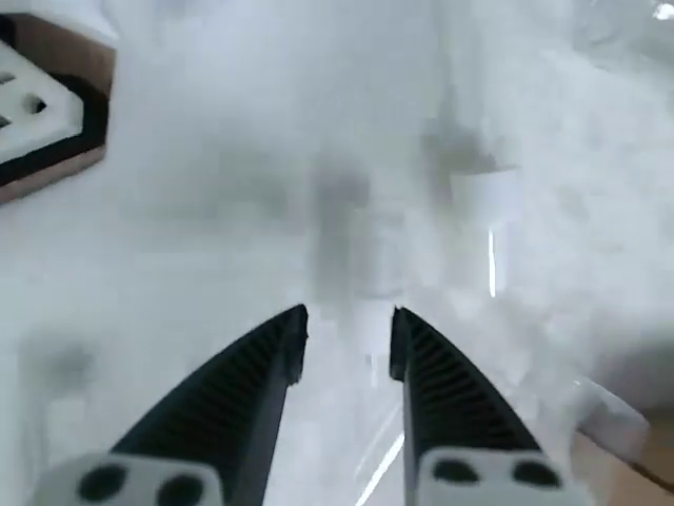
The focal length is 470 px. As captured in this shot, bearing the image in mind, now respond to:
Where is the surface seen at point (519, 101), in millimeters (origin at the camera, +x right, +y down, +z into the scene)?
(64, -57, 178)

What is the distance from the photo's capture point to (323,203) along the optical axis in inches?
6.52

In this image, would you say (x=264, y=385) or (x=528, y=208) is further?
(x=528, y=208)

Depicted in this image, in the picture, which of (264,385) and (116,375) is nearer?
(264,385)

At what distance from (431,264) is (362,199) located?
0.115 ft

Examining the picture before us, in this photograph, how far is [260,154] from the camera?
0.159 meters

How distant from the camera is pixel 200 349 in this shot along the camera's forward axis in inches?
6.31

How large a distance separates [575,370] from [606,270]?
43 mm

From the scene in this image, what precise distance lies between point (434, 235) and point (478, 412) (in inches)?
3.57

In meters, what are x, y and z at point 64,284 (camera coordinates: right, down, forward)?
(-0.089, 0.010, 0.150)

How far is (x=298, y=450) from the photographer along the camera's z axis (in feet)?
0.564

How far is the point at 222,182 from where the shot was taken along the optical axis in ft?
0.515

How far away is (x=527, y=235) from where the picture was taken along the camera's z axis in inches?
7.22

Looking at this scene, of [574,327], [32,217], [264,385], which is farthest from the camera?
[574,327]

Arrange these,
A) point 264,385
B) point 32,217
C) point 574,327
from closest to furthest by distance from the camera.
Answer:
point 264,385, point 32,217, point 574,327

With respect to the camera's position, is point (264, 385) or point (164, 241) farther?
point (164, 241)

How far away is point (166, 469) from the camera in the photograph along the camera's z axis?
74 mm

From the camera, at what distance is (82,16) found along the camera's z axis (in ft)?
0.470

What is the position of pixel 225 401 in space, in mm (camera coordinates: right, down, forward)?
(-24, 29, 95)

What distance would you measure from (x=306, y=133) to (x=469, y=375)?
0.320ft

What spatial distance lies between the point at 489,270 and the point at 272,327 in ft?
0.311

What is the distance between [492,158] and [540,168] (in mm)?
21

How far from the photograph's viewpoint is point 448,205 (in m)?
0.175
